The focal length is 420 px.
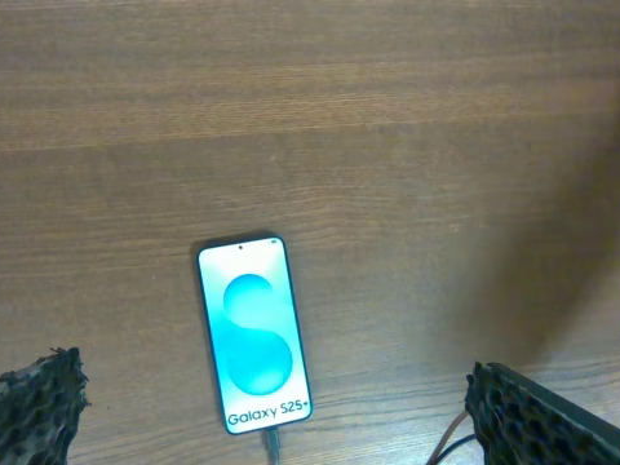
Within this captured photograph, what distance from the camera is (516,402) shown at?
0.278 ft

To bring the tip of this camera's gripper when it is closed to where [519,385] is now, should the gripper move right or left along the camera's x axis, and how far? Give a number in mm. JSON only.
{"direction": "right", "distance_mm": 48}

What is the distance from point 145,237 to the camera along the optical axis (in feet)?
1.127

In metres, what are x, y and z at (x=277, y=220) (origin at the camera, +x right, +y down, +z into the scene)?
(-0.030, -0.011, 0.369)

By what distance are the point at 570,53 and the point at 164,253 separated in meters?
0.451

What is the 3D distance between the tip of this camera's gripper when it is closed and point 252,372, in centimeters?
26.8

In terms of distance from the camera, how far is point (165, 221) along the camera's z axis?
348 millimetres

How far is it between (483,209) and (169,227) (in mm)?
293

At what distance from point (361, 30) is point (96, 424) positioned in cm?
41.6

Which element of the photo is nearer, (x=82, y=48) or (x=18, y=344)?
(x=18, y=344)

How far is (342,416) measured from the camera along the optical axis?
14.62 inches

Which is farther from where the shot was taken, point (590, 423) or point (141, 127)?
point (141, 127)

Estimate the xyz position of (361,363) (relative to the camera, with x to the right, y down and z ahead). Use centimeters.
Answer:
(4.5, 11.7, 37.8)

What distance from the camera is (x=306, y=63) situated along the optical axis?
0.384 meters

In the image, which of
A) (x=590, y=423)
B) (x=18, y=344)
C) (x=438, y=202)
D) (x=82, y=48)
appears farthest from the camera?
(x=438, y=202)

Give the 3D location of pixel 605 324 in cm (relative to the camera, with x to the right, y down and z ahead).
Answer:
(29.5, 9.3, 43.6)

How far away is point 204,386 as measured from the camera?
13.66 inches

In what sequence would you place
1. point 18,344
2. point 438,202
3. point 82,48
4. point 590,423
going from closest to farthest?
point 590,423 < point 18,344 < point 82,48 < point 438,202

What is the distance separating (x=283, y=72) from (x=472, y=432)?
0.374 m

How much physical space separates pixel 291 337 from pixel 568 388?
11.19 inches

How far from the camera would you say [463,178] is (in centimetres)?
41.1

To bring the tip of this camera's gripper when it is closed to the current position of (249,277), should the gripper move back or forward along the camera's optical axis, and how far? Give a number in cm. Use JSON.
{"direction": "forward", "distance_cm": 25.5}

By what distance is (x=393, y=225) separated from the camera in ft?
1.288

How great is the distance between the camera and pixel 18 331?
1.042ft

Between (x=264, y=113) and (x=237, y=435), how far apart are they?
0.280 m

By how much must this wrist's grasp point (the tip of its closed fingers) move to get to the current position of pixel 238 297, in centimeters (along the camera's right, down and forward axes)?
(-5.3, 2.0, 25.2)

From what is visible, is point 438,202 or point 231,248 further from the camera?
point 438,202
